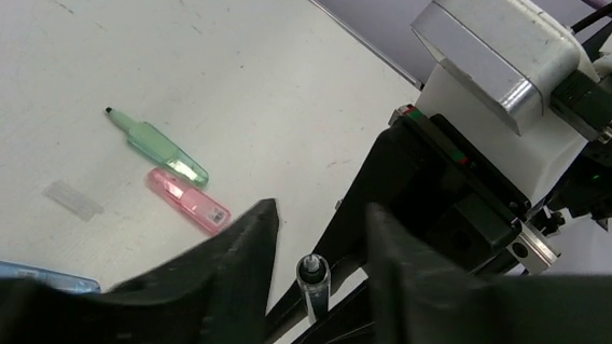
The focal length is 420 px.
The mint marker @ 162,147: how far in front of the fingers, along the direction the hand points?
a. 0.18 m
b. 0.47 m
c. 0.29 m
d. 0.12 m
a. 0.18 m

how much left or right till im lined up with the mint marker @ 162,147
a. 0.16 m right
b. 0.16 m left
b. 0.16 m left

